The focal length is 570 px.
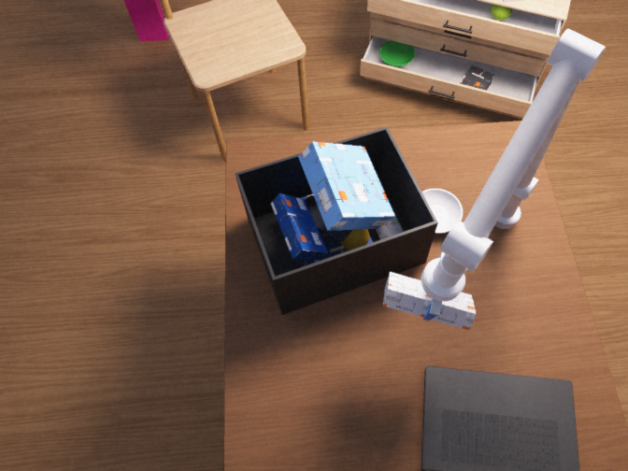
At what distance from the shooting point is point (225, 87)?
2657 millimetres

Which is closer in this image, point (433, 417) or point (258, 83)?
point (433, 417)

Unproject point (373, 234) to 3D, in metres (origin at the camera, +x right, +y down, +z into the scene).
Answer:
(0.161, -0.004, 1.529)

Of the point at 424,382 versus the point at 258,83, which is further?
the point at 258,83

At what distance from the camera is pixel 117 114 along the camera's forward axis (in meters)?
2.60

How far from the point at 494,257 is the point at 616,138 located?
4.513 feet

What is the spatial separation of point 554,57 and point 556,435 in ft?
2.76

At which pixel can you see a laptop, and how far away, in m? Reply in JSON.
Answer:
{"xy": [497, 422], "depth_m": 1.274}

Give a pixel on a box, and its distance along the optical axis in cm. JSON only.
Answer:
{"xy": [299, 228], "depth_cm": 132.6}

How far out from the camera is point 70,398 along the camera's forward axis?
79.13 inches

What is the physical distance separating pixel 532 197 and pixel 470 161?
0.20 meters

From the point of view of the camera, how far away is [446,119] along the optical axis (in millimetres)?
2523

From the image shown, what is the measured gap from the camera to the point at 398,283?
117.5 cm

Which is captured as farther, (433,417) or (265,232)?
(265,232)

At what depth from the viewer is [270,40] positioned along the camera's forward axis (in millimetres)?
2149

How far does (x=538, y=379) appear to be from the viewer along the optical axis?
1.31 m

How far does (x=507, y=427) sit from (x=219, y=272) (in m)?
1.28

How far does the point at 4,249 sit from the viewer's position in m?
2.30

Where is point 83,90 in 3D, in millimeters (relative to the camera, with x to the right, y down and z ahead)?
(-1057, -669, 2677)
